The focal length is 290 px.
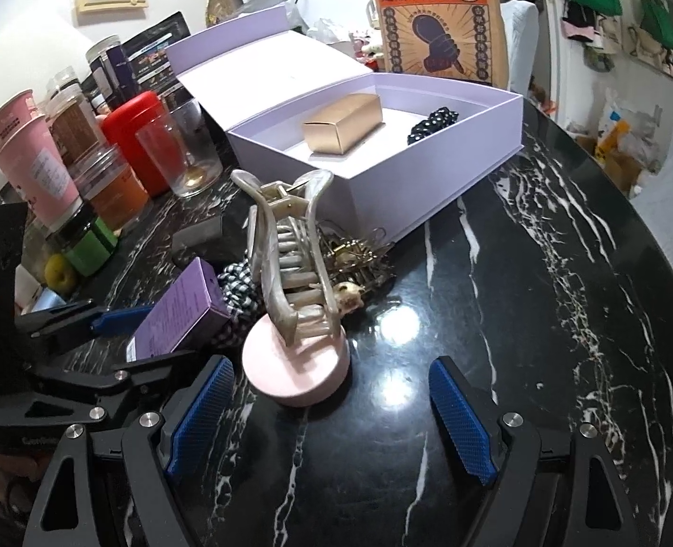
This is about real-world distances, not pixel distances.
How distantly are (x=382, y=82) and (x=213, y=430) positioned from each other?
0.418 m

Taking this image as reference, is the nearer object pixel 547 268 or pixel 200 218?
pixel 547 268

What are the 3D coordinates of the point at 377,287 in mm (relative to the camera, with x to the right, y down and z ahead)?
(23, 8, 165)

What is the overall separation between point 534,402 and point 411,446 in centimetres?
6.0

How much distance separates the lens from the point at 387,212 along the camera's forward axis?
169mm

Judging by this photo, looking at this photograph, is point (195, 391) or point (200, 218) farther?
point (200, 218)

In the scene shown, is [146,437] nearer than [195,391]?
Yes

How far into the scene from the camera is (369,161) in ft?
0.866

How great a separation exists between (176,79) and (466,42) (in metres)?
0.436

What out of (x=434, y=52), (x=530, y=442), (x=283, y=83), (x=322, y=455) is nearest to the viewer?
(x=530, y=442)

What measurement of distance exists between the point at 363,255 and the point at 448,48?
30.5cm

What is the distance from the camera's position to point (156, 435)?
2.49 inches

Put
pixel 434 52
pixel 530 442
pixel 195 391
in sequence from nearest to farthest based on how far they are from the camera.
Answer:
pixel 530 442
pixel 195 391
pixel 434 52

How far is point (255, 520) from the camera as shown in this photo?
0.306 ft

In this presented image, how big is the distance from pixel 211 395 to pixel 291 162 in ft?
0.501

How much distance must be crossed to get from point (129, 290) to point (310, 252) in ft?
0.705

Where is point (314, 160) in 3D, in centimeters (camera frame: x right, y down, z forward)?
(-2.3, -11.9, 29.1)

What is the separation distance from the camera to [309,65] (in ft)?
1.097

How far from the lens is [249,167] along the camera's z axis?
287mm

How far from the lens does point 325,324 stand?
12.3cm

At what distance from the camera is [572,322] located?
0.390 ft

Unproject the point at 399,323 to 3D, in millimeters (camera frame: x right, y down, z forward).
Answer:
(33, 26, 149)

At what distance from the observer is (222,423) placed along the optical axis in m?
0.131
